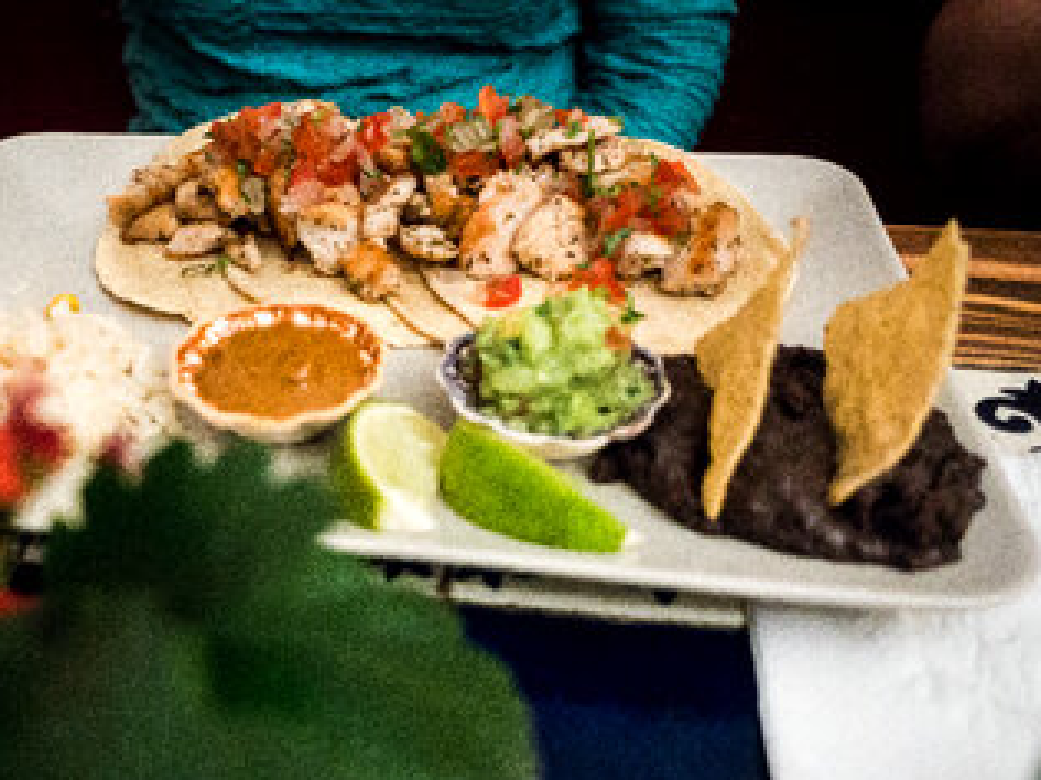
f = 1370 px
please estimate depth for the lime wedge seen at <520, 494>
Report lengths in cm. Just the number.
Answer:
34.9
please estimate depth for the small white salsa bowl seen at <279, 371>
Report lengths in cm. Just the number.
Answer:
41.3
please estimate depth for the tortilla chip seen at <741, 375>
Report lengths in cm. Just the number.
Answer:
35.7
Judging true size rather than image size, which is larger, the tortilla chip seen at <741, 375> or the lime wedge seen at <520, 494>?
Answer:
tortilla chip
